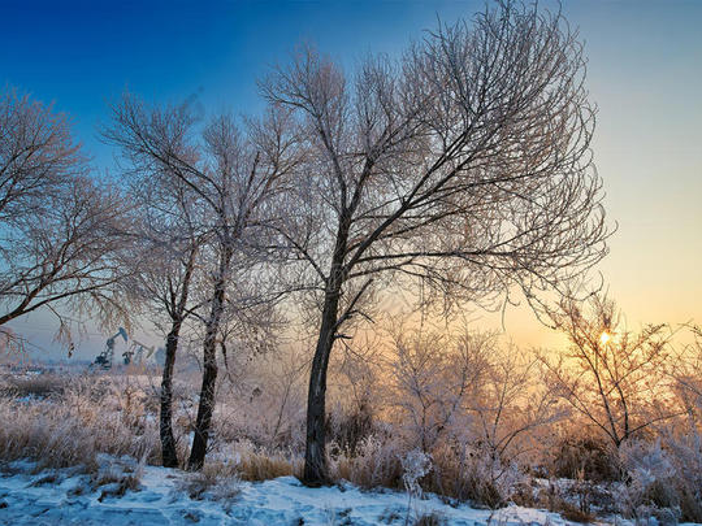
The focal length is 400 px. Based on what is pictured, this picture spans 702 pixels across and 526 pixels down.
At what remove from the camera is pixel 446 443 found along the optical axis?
719 cm

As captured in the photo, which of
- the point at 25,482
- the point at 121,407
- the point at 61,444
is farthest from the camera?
the point at 121,407

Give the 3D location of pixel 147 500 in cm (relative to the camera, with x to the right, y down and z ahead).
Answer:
(-242, 283, 480)

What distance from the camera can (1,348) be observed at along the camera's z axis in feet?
33.9

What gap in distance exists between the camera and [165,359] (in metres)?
9.17

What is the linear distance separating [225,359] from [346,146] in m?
5.01

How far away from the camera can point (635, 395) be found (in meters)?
9.06

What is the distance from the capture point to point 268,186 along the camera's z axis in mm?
9099

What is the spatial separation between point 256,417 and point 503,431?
11.3 meters

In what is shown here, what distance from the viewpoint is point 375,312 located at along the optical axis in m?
7.91

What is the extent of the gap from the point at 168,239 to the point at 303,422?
446 inches

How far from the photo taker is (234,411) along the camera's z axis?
37.9 ft

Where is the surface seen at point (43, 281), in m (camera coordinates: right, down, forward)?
(-7.36, 0.43, 9.67)

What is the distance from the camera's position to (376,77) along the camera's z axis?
671cm

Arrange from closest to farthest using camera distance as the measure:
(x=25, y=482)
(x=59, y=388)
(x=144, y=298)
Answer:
(x=25, y=482)
(x=144, y=298)
(x=59, y=388)

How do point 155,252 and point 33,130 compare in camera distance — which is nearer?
point 155,252

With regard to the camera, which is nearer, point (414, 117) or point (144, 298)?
point (414, 117)

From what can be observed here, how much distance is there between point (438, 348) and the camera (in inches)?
348

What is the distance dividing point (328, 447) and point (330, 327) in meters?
2.70

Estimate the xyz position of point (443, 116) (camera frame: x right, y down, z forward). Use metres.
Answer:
(1.36, -2.15, 5.89)

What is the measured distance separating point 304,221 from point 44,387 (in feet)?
68.8

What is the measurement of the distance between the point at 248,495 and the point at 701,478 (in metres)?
6.53

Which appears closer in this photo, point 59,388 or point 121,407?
point 121,407
